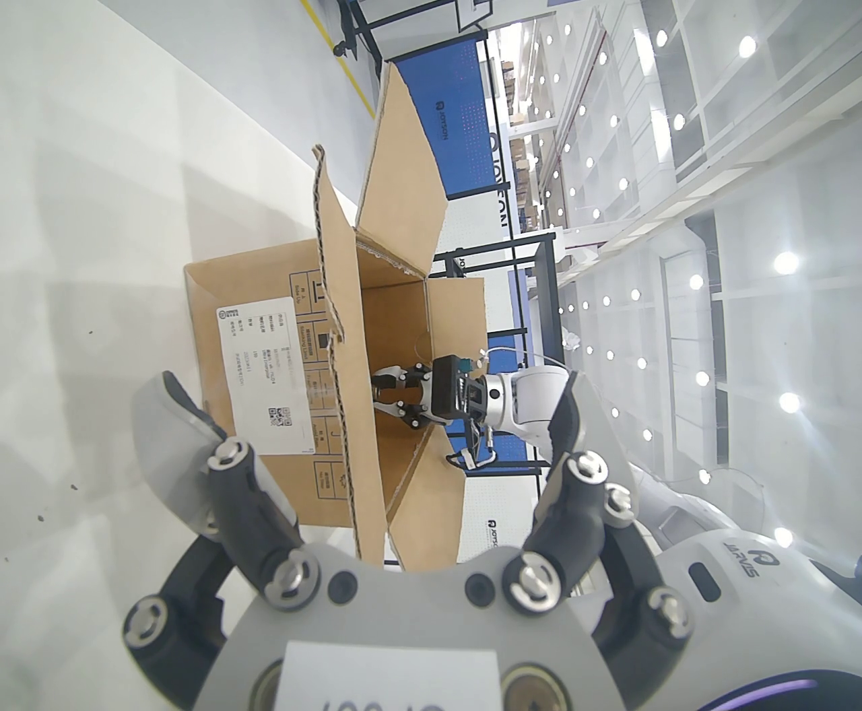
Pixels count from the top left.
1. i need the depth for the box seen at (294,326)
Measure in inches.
Approximately 10.0 inches.
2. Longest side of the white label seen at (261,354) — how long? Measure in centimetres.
Approximately 12.9 centimetres.
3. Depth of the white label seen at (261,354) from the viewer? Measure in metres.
Approximately 0.265 metres.
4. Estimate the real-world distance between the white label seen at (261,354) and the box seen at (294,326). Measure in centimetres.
Approximately 3.9 centimetres.
